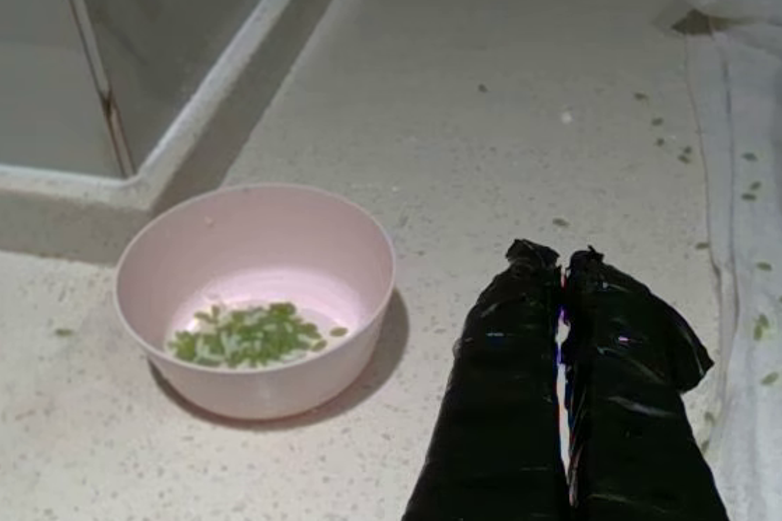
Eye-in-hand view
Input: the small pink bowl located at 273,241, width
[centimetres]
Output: 11.9 cm
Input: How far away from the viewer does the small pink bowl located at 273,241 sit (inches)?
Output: 17.4 in
